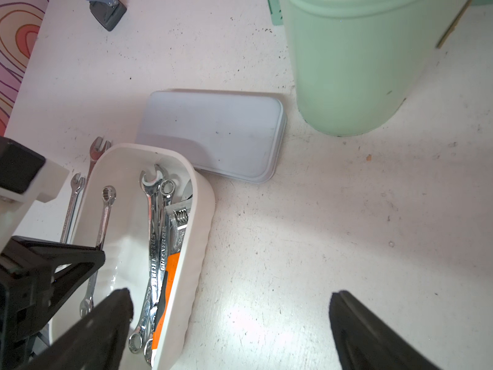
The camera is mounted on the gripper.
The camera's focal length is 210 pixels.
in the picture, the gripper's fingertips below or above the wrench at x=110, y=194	below
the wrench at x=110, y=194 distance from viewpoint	29.0 cm
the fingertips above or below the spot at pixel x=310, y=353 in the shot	above
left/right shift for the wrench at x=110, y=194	17.9 cm left
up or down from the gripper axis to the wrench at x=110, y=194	down
